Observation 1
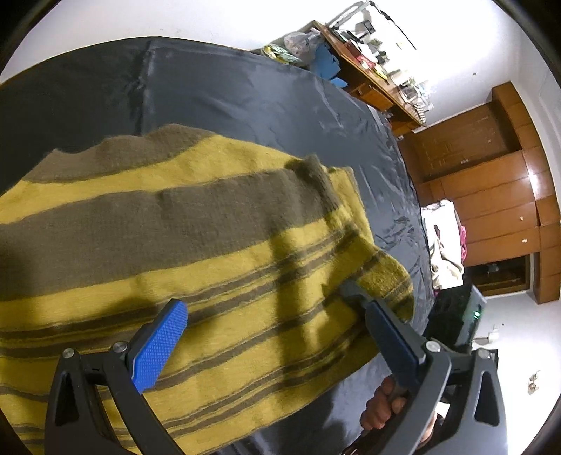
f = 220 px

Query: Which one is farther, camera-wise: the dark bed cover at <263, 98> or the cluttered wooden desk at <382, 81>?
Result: the cluttered wooden desk
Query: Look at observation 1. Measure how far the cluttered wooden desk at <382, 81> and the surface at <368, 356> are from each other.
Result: ~72.5 in
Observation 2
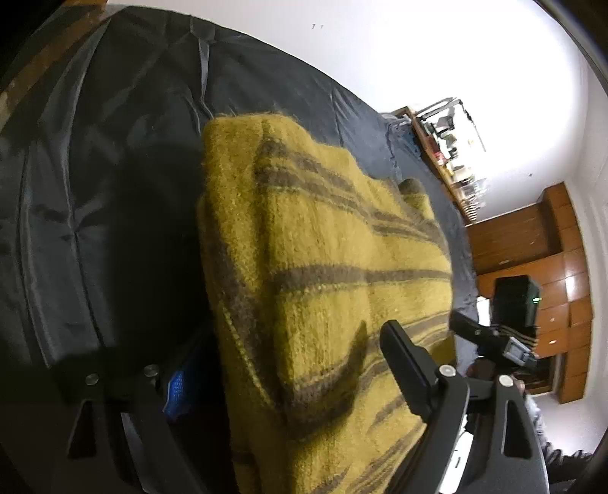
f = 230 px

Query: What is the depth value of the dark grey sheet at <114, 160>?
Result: ~3.7 in
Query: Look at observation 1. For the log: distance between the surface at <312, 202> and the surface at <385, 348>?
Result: ~6.2 in
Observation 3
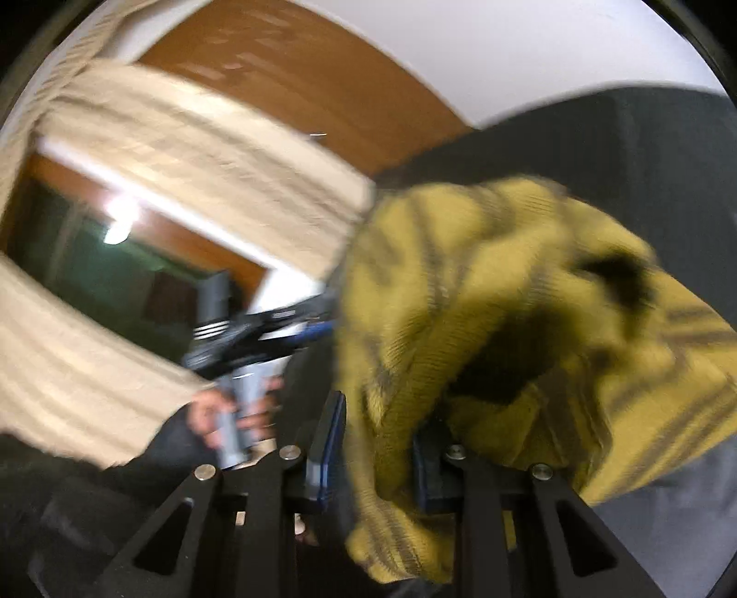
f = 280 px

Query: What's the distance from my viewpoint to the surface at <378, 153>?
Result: ~48.1 in
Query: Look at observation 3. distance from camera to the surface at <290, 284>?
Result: ~41.1 in
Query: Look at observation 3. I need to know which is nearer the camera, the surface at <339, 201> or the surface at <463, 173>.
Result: the surface at <463, 173>
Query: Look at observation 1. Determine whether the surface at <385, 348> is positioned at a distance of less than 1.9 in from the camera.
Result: no
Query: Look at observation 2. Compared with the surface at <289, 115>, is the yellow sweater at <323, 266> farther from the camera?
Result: no
